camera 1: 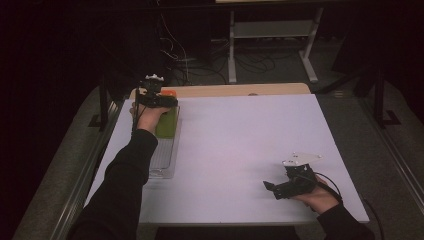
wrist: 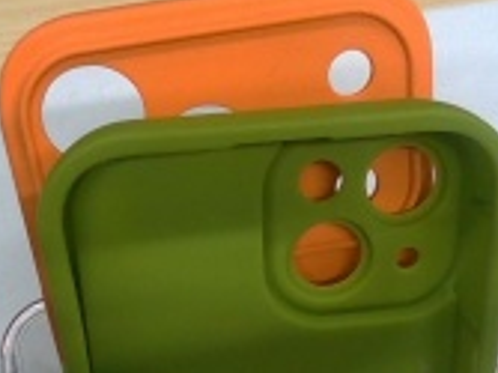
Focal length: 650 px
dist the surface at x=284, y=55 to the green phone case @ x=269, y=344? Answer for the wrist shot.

5.0 cm

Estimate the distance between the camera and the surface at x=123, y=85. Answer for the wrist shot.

25.1 cm

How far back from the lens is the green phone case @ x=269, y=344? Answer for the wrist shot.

11.6 cm

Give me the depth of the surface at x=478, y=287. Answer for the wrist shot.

11.0 cm

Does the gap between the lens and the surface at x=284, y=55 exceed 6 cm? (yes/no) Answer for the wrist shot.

yes

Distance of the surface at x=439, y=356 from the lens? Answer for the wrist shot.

12.1 cm

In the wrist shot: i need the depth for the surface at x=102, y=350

11.1 cm

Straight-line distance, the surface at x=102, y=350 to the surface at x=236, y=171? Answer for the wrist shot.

4.0 cm

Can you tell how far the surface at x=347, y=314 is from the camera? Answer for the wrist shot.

11.6 cm

